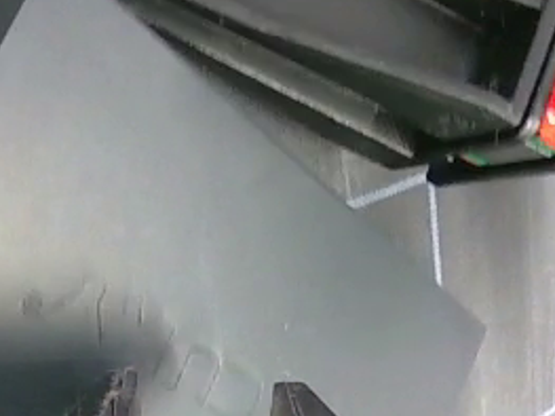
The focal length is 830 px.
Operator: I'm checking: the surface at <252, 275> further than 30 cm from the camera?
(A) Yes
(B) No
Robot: B
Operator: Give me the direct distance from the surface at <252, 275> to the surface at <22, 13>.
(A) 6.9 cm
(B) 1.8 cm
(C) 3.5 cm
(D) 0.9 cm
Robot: A
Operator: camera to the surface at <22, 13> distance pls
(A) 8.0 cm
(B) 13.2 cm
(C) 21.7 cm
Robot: B
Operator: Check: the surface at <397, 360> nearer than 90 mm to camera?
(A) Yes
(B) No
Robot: B
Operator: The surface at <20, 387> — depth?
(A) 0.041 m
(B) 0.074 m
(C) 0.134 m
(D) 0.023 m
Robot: C
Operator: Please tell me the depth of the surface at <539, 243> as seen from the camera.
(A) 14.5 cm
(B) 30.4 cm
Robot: B
